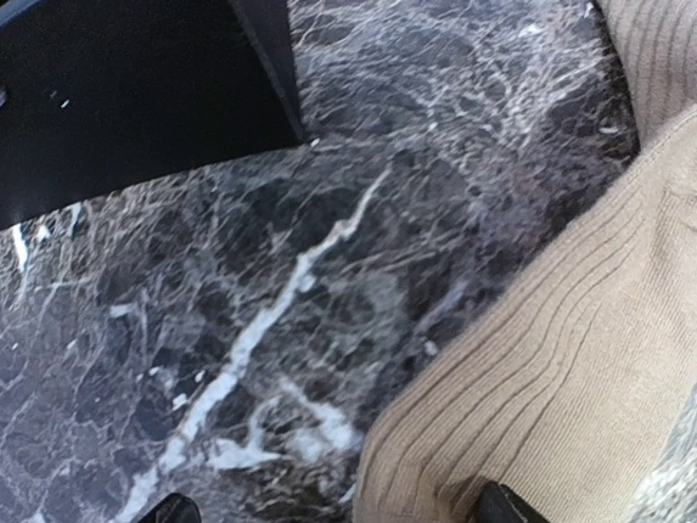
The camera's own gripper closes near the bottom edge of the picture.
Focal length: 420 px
Horizontal alignment with the bare marble at (200, 333) requires moving which way, left or right?
left

Could you tell me how far to the left or right the tan sock at (554, 400) is from the fingers in mm? Roughly is fine.
right: 52

How far ahead, along the approach direction, is the tan sock at (554, 400) from the gripper fingers in mm? Roughly is fine.
9

How far ahead of the fingertips, in the direction they point, is the bare marble at (200, 333) in mm? Roughly is fine.
36

